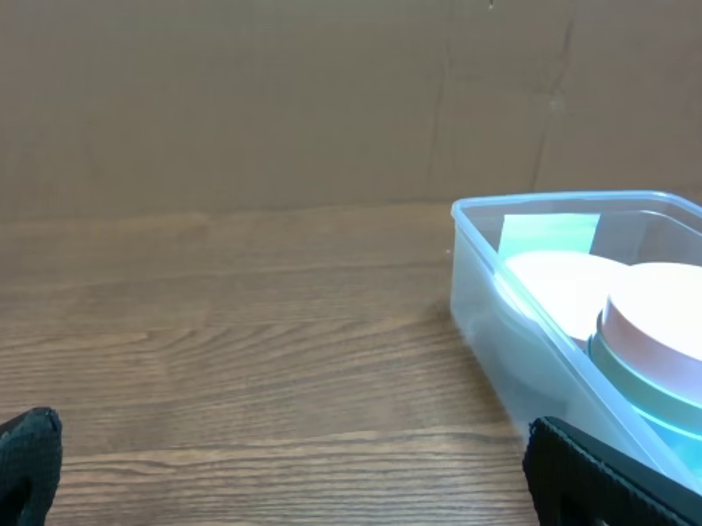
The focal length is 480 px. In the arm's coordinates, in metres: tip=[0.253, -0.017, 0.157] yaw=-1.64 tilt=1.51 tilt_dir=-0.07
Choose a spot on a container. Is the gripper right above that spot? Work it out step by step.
Container: at (632, 227)
Spot straight below the gripper: below the picture
Offset right in the picture ≈ 0.274 m
Offset up in the picture ≈ 0.287 m
Picture right, in the arm's axes = (cos(yaw), sin(yaw)) = (cos(-1.64), sin(-1.64)) = (-0.069, -0.998)
Picture up, in the arm's axes = (-sin(yaw), cos(yaw)) = (0.998, -0.069)
Move = offset right · picture right + offset up · picture up = 0.274 · (-0.069, -0.998) + 0.287 · (0.998, -0.069) = (0.268, -0.293) m
Target = tip + move = (0.253, -0.017) + (0.268, -0.293) = (0.521, -0.310) m
Distance to move = √(0.268² + (-0.293)²) = 0.397 m
Lined up (within 0.02 m)? 0.397 ≥ 0.02, so no
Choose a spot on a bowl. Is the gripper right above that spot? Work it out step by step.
Bowl: at (683, 311)
Spot straight below the gripper: below the picture
Offset right in the picture ≈ 0.164 m
Offset up in the picture ≈ 0.099 m
Picture right, in the arm's axes = (cos(yaw), sin(yaw)) = (cos(-1.64), sin(-1.64)) = (-0.069, -0.998)
Picture up, in the arm's axes = (-sin(yaw), cos(yaw)) = (0.998, -0.069)
Move = offset right · picture right + offset up · picture up = 0.164 · (-0.069, -0.998) + 0.099 · (0.998, -0.069) = (0.087, -0.171) m
Target = tip + move = (0.253, -0.017) + (0.087, -0.171) = (0.340, -0.188) m
Distance to move = √(0.087² + (-0.171)²) = 0.192 m
Lined up (within 0.02 m)? 0.192 ≥ 0.02, so no
